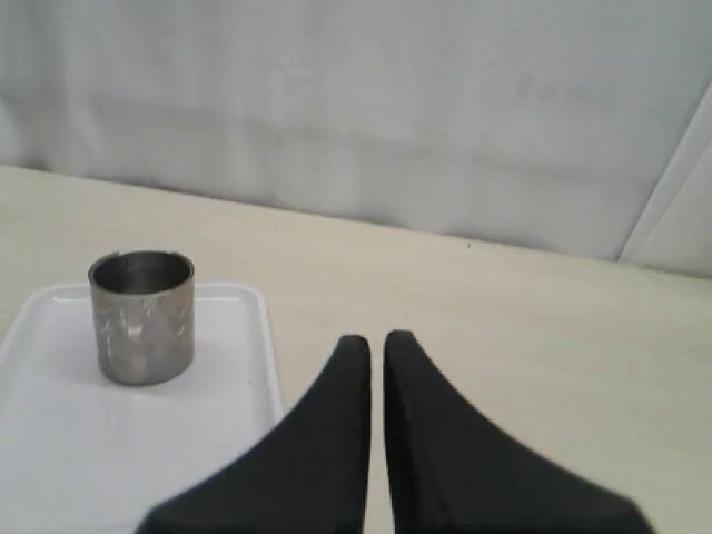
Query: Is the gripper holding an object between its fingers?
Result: No, it's empty.
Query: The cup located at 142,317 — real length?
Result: 10.4 cm
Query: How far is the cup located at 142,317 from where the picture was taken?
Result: 38.7 cm
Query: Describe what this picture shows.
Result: A metal cup stands on a white tray on a light wooden table, with a pale grey curtain-like backdrop behind it and dark gripper fingers in the foreground.
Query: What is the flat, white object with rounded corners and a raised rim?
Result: It is a tray.
